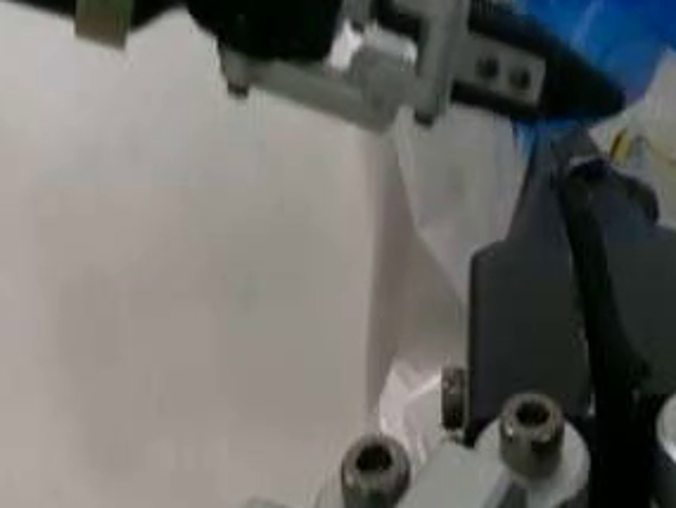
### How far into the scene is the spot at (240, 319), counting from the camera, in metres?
0.648

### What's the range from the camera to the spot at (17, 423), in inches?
34.0

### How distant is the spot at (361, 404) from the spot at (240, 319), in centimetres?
11.7

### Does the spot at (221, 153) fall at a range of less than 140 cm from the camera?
Yes

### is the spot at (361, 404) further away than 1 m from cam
No

